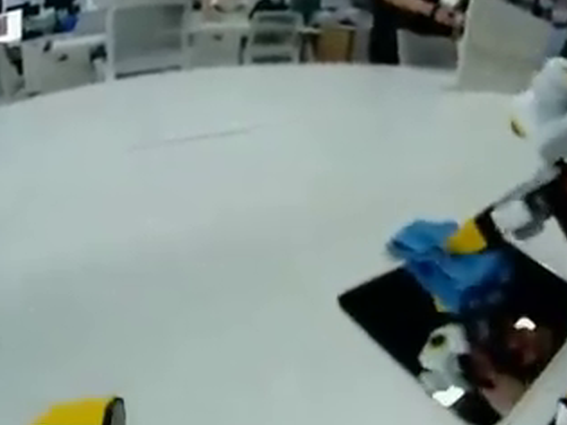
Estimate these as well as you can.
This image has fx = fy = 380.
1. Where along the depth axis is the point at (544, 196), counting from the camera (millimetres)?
About 247 mm.
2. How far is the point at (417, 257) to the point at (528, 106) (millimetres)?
About 166 mm.
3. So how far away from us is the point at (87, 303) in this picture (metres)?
About 0.283 m.
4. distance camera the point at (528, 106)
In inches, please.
About 10.0 in.
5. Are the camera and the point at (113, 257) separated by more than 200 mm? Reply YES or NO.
YES.
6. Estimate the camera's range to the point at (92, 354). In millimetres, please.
About 241 mm.
